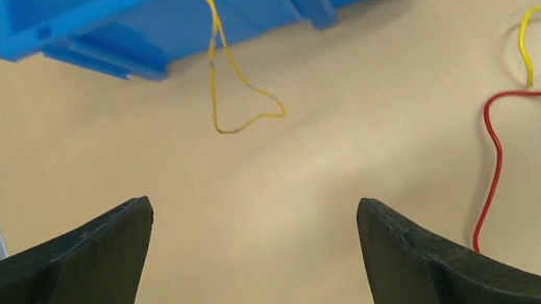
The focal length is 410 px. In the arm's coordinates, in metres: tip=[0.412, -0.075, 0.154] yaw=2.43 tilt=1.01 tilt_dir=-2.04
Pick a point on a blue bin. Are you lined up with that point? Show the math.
Blue bin: at (117, 9)
Spot straight below the gripper: (333, 199)
Gap right in the picture ≈ -0.085 m
Gap up in the picture ≈ 0.097 m
Picture right, in the arm's axes = (cos(yaw), sin(yaw)) = (cos(2.43), sin(2.43)) = (-0.757, 0.653)
Picture up, in the arm's axes = (-sin(yaw), cos(yaw)) = (-0.653, -0.757)
Move = gap right * picture right + gap up * picture up = -0.085 * (-0.757, 0.653) + 0.097 * (-0.653, -0.757) = (0.001, -0.129) m
Target = tip + move = (0.412, -0.075) + (0.001, -0.129) = (0.413, -0.204) m
Distance to move = sqrt(0.001^2 + (-0.129)^2) = 0.129 m
Lined up (within 0.02 m)? 0.129 >= 0.02, so no
